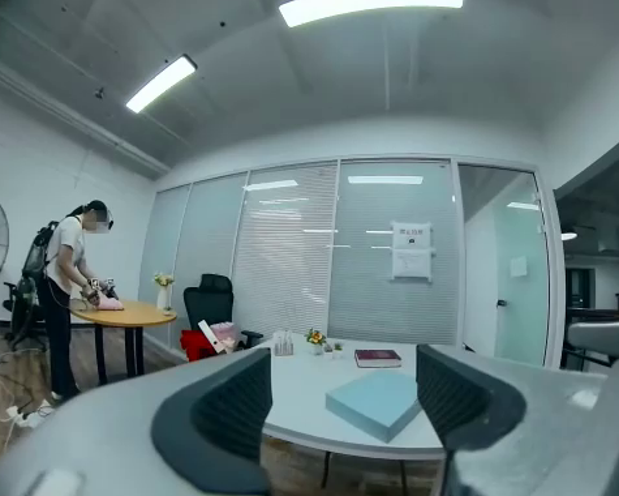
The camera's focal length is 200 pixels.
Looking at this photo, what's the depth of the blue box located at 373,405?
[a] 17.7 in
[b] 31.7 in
[a] 17.7 in
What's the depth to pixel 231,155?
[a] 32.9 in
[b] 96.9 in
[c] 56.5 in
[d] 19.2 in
[b] 96.9 in
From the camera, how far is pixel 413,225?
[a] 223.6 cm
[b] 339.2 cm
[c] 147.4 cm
[c] 147.4 cm
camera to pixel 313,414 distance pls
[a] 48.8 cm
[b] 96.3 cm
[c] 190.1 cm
[a] 48.8 cm
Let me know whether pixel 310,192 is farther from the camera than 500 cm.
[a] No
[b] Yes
[a] No
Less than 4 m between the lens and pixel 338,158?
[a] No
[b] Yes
[b] Yes
